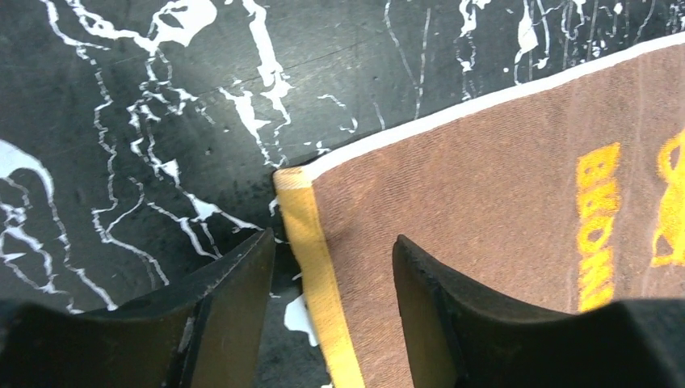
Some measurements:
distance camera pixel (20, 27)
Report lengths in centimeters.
about 10.7 cm
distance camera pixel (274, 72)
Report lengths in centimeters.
about 14.0 cm
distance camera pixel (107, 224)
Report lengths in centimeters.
about 12.7 cm
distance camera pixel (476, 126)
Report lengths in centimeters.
about 18.8 cm
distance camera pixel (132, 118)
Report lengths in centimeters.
about 12.4 cm
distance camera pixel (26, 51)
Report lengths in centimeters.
about 10.9 cm
